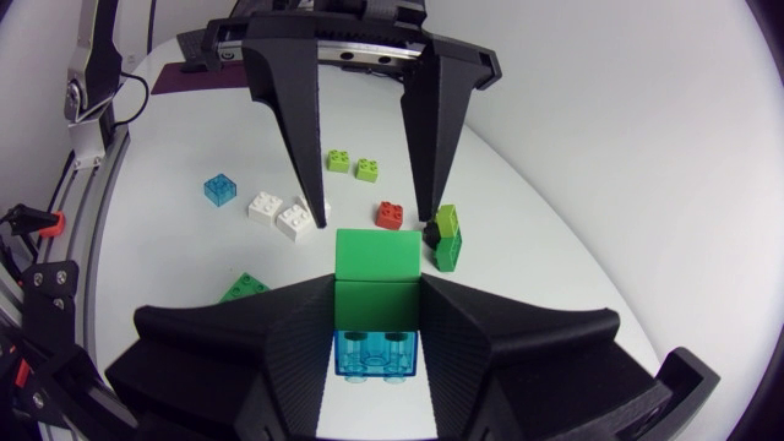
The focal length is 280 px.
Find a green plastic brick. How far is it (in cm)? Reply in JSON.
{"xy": [376, 252], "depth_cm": 9.9}
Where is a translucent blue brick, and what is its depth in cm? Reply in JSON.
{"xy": [374, 354], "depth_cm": 9.2}
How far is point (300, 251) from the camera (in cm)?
30.0
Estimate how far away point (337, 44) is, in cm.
11.6
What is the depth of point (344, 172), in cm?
43.2
